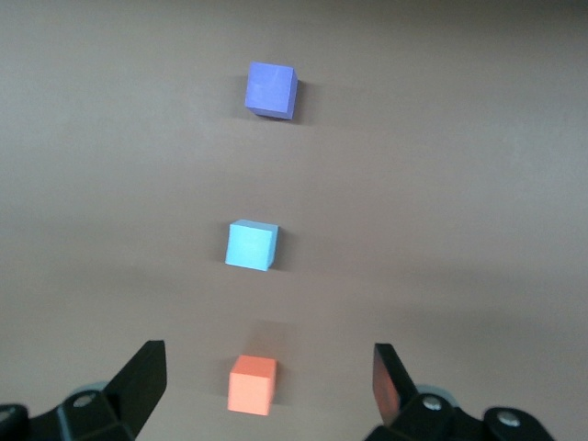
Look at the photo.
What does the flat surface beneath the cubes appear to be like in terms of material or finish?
It appears to be a smooth, plain material with a matte finish, although the exact material cannot be determined.
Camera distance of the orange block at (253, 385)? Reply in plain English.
Looking through the camera, the orange block at (253, 385) is about 54.2 centimeters away.
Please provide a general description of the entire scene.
The photo shows several plain, brightly coloured cubes arranged in a loose line on a bare, flat surface. Two dark gripper fingers extend into view from the lower corners. Soft shadows fall on the surface around the cubes.
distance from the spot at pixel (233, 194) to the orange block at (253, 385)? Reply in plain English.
Measured in 3D, the distance from the spot at pixel (233, 194) to the orange block at (253, 385) is 29.7 centimeters.
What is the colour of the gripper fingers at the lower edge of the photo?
The gripper fingers are mainly black.
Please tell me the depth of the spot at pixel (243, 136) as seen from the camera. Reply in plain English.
From where the picture was taken, the spot at pixel (243, 136) is about 55.2 centimeters away.
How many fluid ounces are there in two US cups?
There are 16 US fluid ounces in two US cups.
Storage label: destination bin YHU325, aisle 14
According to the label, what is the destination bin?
Bin YHU325
